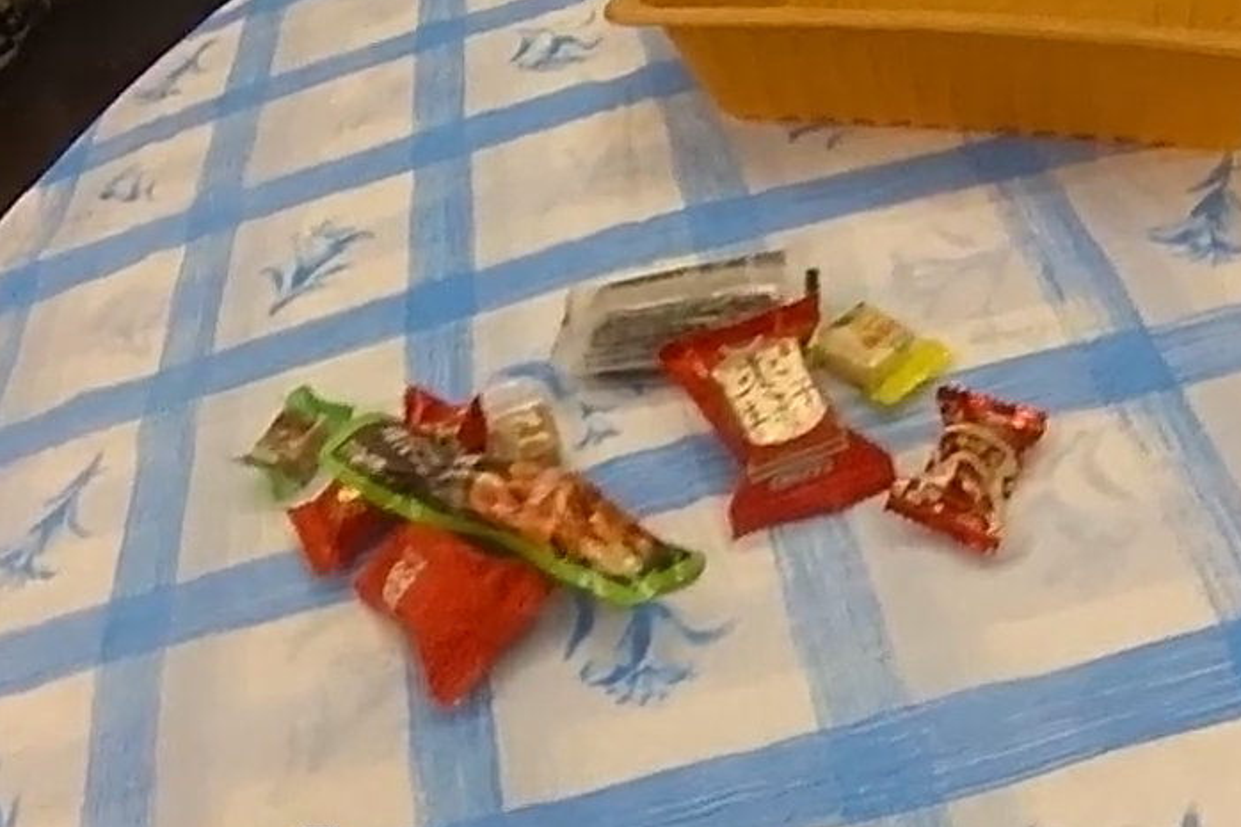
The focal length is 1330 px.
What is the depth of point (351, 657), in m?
0.388
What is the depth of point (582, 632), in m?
0.380
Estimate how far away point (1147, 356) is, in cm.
41.7
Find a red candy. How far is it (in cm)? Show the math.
Position in the image: (751, 377)
Edge pixels: (734, 323), (820, 515)
Apparent size = sqrt((820 - 734)^2 + (515 - 323)^2) = 210 px
Actual size ≈ 6.6 cm
Depth = focal length * actual size / apparent size = 1330 * 6.6 / 210 = 41.8 cm
